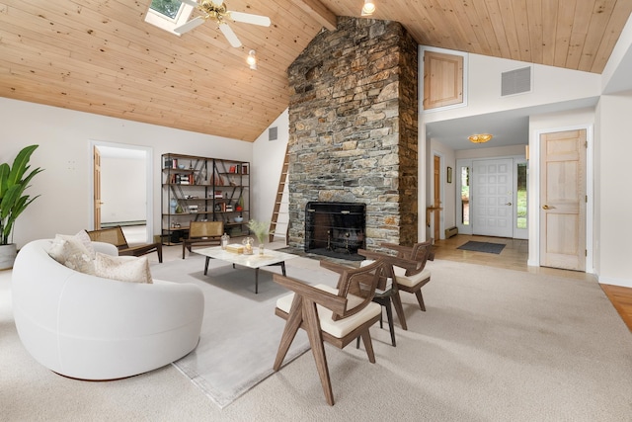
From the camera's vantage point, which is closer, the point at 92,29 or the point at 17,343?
the point at 17,343

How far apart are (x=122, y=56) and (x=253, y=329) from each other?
183 inches

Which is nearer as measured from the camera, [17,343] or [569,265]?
[17,343]

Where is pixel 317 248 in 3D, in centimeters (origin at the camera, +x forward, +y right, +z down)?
(574, 3, 73)

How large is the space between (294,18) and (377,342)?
5.15 m

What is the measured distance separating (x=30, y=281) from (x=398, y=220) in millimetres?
4089

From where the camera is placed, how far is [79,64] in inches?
175

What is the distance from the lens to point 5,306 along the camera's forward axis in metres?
2.90

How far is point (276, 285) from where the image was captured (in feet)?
12.0

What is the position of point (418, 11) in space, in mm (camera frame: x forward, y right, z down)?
(3914, 1349, -2633)

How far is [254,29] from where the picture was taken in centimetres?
491

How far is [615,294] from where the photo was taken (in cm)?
336

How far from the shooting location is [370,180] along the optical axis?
4.83 metres

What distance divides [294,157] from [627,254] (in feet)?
16.7

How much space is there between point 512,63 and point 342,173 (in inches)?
114

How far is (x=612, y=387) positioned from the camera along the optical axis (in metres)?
1.74

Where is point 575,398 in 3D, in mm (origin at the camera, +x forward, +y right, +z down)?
(1654, 1446, 1047)

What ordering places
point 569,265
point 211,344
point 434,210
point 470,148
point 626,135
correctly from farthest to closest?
point 470,148 → point 434,210 → point 569,265 → point 626,135 → point 211,344

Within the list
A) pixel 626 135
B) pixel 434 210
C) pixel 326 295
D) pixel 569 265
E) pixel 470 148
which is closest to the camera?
pixel 326 295

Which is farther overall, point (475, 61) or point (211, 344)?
point (475, 61)

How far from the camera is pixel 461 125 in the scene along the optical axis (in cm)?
517

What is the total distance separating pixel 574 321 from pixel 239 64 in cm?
598

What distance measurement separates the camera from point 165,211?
6.72 m
